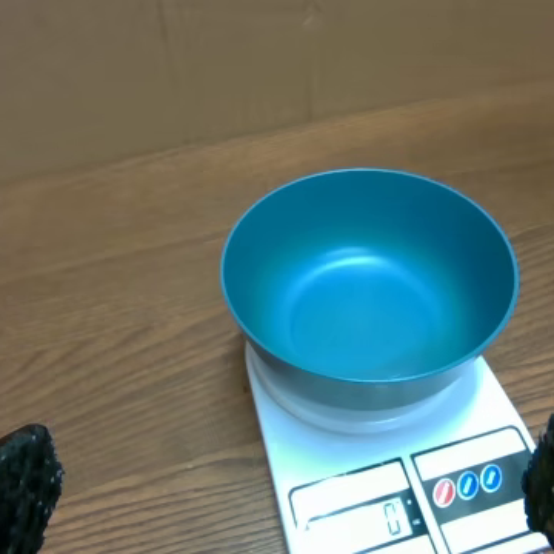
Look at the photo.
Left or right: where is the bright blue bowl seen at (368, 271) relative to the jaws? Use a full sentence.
The bright blue bowl seen at (368, 271) lies to the gripper's right.

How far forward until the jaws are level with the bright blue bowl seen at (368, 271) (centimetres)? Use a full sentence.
Depth-wise, along the approach, the bright blue bowl seen at (368, 271) lies in front of the fingers by 25.8 centimetres.

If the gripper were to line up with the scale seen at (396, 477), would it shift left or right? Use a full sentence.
Relative to my fingers, the scale seen at (396, 477) is on my right.

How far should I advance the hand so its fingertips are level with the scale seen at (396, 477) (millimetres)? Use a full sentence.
Counting only the direction the gripper points, the scale seen at (396, 477) is ahead of the jaw tips by 134 millimetres.

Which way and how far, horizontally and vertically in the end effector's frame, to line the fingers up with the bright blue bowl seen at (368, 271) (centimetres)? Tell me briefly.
Move 4.8 centimetres right and 8.4 centimetres down.

